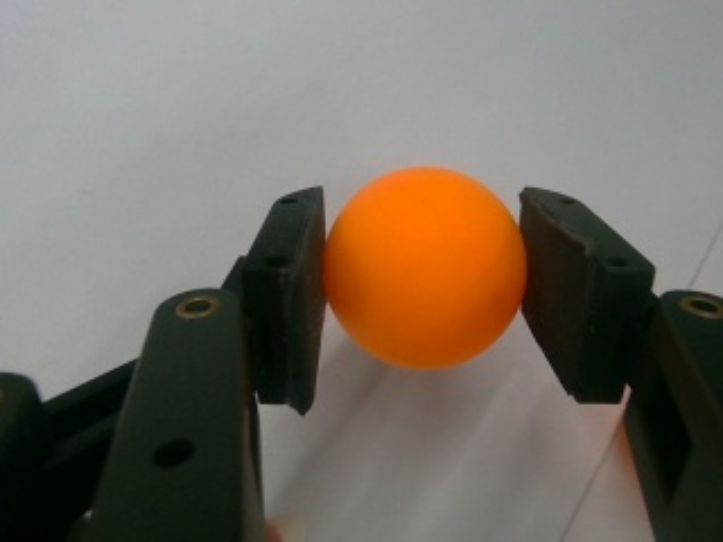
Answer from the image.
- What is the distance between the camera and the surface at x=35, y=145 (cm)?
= 15.6
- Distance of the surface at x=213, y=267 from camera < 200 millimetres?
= yes
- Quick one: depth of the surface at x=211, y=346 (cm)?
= 7.0
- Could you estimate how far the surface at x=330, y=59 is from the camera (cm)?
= 17.7
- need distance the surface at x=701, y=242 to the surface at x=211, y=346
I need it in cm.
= 15.4
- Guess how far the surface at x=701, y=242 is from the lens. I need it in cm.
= 15.0
